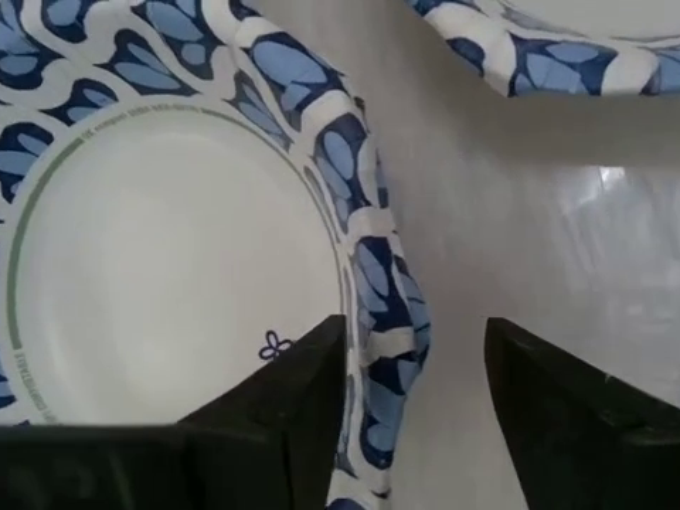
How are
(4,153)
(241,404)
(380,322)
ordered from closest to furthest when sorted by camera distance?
(241,404), (380,322), (4,153)

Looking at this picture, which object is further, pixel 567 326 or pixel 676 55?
pixel 567 326

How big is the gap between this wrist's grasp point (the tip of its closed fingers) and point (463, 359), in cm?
2.3

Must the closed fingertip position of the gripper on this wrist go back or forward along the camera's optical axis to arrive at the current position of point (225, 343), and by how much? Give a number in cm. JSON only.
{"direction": "forward", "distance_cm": 4.1}

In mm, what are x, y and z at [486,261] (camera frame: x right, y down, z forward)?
(40, 2, 122)

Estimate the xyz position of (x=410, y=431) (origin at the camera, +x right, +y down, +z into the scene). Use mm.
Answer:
(20, 49, 127)

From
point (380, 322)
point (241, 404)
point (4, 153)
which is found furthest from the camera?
point (4, 153)

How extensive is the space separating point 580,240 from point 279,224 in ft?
0.283

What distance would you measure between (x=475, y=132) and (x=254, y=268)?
0.256ft

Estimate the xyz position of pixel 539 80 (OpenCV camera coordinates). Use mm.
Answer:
(40, -35, 88)

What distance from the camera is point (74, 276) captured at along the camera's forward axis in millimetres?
172

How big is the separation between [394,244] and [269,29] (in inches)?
2.30

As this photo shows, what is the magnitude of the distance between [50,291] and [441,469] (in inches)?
5.94

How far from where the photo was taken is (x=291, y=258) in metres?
0.142

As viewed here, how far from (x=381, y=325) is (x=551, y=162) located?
0.065m

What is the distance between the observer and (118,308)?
0.540 feet

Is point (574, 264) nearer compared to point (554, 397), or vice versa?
point (554, 397)

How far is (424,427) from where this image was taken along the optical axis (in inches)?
4.93

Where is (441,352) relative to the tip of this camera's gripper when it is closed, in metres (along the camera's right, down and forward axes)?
(0.010, 0.008, 0.017)

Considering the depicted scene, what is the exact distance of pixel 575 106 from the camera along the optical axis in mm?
117

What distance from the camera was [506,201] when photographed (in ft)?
0.399

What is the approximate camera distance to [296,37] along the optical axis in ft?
0.480

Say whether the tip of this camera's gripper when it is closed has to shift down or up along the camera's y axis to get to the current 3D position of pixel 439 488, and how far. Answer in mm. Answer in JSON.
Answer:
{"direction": "down", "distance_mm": 44}

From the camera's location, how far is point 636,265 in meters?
0.110

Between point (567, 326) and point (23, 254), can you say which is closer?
point (567, 326)

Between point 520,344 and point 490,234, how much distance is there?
0.148 feet

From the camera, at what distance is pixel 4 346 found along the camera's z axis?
170 millimetres
